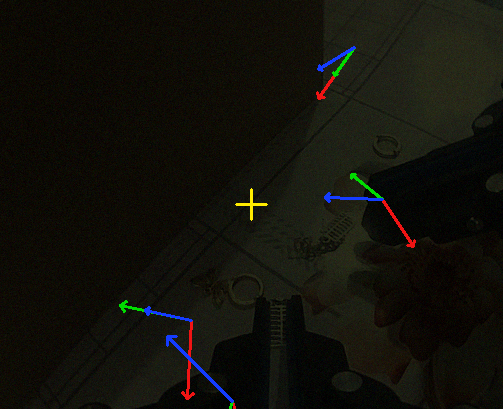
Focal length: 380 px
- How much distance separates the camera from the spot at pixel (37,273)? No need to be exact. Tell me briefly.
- 4 inches or so.
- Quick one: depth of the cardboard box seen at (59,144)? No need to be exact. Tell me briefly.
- 3 inches.
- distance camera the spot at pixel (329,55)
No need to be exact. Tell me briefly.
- That's 8 inches.
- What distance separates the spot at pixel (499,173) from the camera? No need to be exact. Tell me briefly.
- Estimated at 3 inches.
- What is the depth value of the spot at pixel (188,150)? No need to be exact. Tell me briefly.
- Estimated at 5 inches.
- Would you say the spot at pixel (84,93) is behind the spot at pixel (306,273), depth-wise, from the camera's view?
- no
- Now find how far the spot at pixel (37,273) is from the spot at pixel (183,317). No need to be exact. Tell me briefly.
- 2 inches
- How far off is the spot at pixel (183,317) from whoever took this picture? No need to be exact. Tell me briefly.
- About 5 inches from the camera.
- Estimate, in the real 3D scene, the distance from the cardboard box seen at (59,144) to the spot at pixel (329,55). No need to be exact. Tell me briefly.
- approx 7 inches
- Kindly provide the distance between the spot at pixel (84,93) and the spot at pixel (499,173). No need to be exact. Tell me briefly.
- They're about 4 inches apart.
